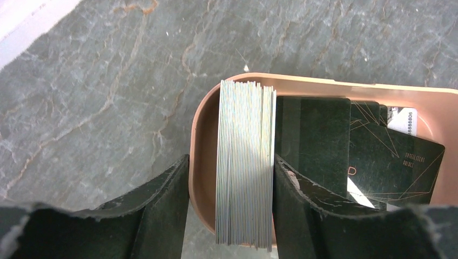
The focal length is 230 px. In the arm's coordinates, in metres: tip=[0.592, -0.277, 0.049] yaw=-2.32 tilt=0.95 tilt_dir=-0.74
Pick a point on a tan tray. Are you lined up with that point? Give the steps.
Tan tray: pixel (435, 101)
Going straight down, the gripper lands at: (229, 159)
Gap right in the picture ≈ 0.144 m
Gap up in the picture ≈ 0.039 m
Picture right, in the arm's axes = (cos(yaw), sin(yaw)) = (cos(-2.32), sin(-2.32)) = (-0.681, -0.732)
Picture up, in the arm's axes = (-sin(yaw), cos(yaw)) = (0.732, -0.681)
Move = gap right · picture right + gap up · picture up = 0.144 · (-0.681, -0.732) + 0.039 · (0.732, -0.681) = (-0.070, -0.132) m
New position = tip + move = (0.592, -0.277) + (-0.070, -0.132) = (0.522, -0.409) m
Length of the move = √((-0.070)² + (-0.132)²) = 0.149 m
Lined up (within 0.02 m)? 0.149 ≥ 0.02, so no
